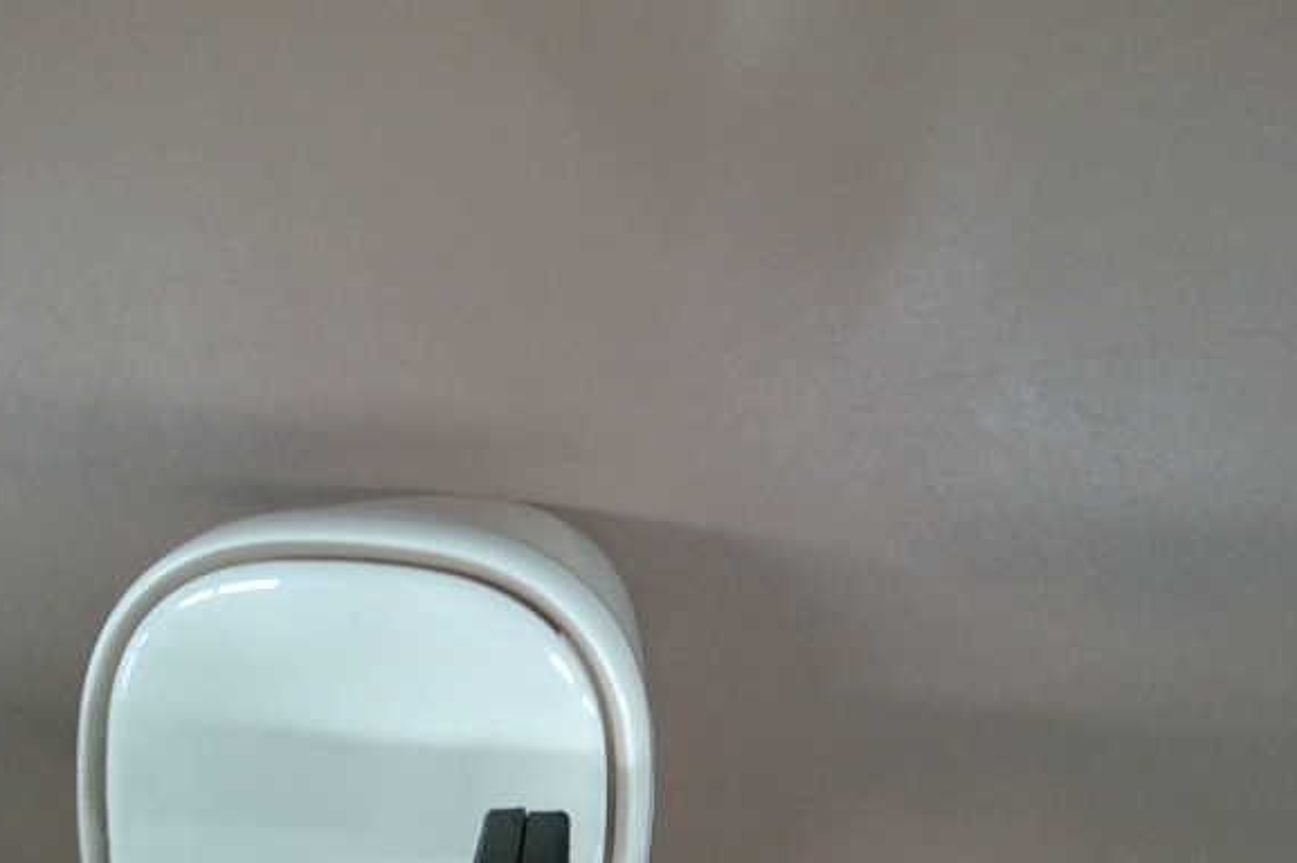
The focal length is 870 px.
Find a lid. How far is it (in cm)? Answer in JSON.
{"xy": [322, 686], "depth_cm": 19.0}
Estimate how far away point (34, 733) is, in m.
0.343
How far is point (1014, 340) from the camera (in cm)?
30.2
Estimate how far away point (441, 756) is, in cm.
19.0
